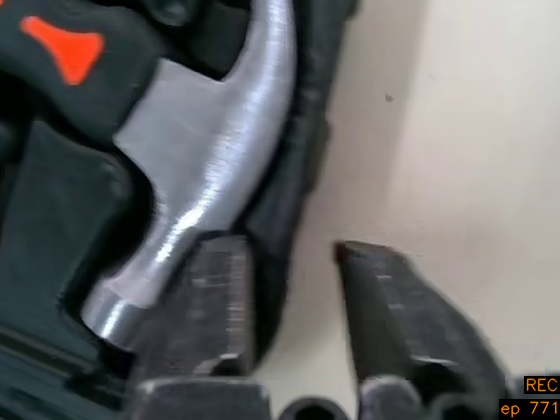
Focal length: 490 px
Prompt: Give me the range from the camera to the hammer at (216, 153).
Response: about 0.108 metres

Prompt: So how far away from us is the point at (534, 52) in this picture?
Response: about 0.134 metres

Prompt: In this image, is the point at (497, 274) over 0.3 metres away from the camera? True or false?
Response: false

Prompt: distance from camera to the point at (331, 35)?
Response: about 0.118 metres

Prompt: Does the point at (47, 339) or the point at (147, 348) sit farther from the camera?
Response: the point at (47, 339)

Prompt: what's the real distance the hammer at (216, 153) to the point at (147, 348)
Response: about 0.054 metres

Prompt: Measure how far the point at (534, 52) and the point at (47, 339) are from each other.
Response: about 0.143 metres

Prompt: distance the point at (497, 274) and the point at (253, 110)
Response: about 0.077 metres

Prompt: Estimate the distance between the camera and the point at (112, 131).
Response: about 0.115 metres

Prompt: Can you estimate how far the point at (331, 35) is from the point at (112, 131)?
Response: about 0.056 metres

